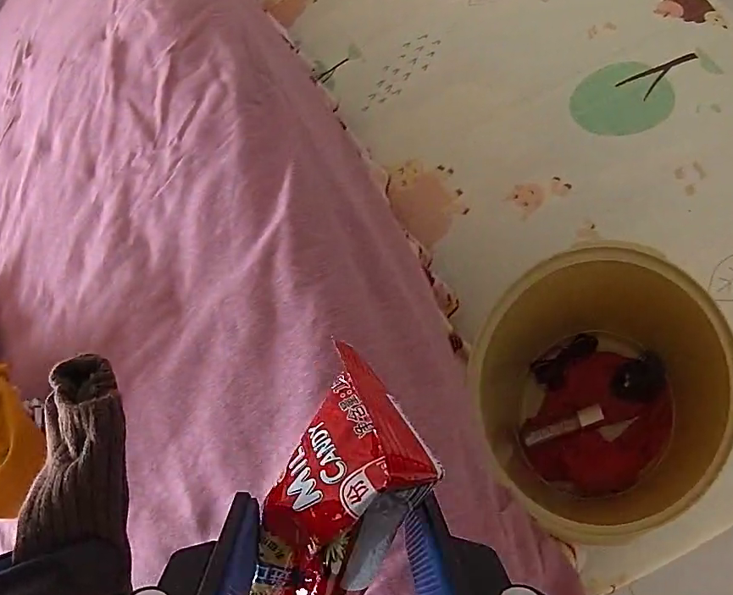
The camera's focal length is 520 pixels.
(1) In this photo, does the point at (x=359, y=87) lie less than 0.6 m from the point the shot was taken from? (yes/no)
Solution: No
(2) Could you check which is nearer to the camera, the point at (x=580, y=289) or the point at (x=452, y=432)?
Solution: The point at (x=452, y=432)
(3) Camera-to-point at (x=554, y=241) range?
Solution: 0.786 m
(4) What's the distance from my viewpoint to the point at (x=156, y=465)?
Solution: 0.308 m
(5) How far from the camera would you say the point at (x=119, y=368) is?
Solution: 0.348 m
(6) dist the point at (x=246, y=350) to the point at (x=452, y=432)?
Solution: 0.134 m
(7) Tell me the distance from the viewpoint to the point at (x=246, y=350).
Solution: 0.310 m
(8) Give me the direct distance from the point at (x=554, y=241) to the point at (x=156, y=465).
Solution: 0.677 m
